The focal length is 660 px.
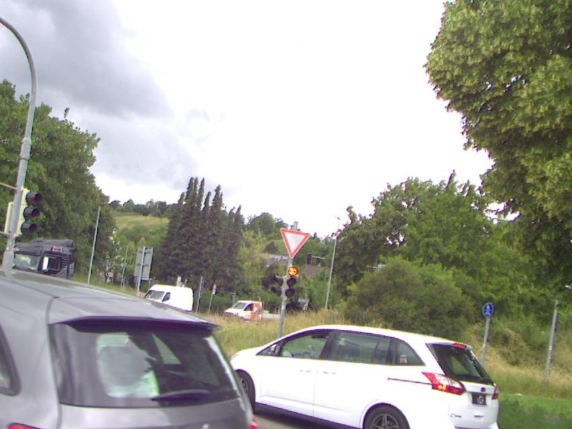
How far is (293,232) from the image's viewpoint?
1821 cm

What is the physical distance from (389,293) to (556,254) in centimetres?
1523

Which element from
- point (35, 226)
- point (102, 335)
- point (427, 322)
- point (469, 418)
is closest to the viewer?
point (102, 335)

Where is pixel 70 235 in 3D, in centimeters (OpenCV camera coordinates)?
(-2055, 182, 6119)

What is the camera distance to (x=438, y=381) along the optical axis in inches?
336

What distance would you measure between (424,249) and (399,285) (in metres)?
7.58

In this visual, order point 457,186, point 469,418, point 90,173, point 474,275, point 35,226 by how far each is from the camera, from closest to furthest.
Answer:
1. point 469,418
2. point 35,226
3. point 474,275
4. point 457,186
5. point 90,173

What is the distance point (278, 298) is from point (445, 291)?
175 ft

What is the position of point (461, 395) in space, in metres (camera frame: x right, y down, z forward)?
(2.20, 2.23, 8.65)

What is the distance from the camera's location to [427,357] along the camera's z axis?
8.86m

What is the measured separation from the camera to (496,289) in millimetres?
33820

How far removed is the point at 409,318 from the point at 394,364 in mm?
17714

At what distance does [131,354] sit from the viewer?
8.04 feet

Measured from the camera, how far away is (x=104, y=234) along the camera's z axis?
2756 inches

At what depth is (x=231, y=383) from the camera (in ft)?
10.6

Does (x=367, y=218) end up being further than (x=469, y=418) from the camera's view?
Yes

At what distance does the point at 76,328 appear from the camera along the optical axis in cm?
242

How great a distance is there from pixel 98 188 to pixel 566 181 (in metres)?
67.5

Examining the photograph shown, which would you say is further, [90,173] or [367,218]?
[90,173]

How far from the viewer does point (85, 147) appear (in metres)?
62.4

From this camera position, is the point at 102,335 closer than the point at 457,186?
Yes

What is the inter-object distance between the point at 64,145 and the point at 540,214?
2073 inches

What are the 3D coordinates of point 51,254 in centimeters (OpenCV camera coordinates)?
(-1168, 183, 3181)
